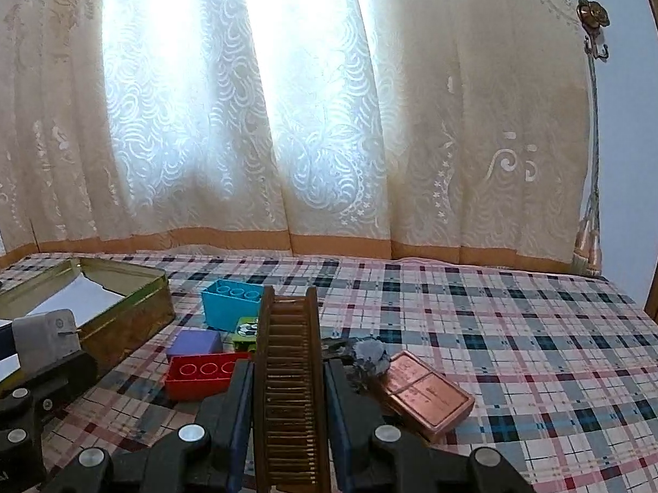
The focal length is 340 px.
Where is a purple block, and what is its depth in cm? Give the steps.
Position in the image: (197, 343)
Edge pixels: (170, 344), (221, 339)
Size in the image = sqrt((221 - 170)**2 + (344 - 339)**2) = 51 px
True size ~ 4.4 cm
Depth = focal length * true size / size in the image = 340 * 4.4 / 51 = 29.3 cm
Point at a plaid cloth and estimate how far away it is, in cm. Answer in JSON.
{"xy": [526, 371], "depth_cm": 22.5}
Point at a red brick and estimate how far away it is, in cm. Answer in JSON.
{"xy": [203, 374], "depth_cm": 23.1}
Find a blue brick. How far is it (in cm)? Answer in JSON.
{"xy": [230, 310], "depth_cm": 30.3}
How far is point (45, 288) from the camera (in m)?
0.36
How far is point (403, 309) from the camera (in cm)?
34.0
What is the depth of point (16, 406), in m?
0.09
